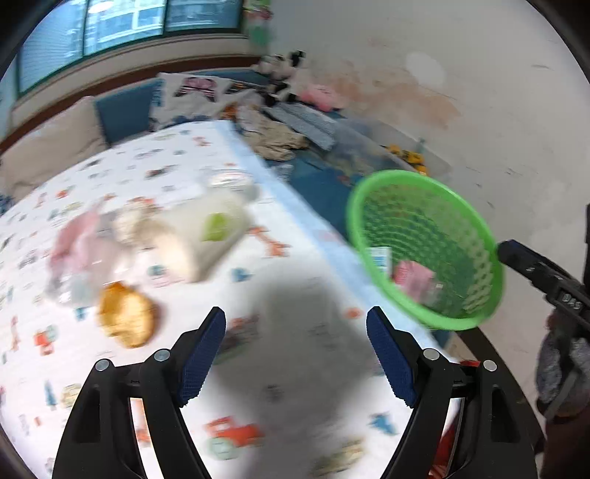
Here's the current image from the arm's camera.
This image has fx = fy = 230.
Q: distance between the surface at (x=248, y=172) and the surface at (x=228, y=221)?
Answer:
roughly 15.6 cm
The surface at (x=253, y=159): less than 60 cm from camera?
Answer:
Yes
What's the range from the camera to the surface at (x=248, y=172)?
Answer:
The camera is 32.4 cm from the surface at (x=248, y=172).
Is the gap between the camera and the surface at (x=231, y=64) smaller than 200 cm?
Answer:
Yes
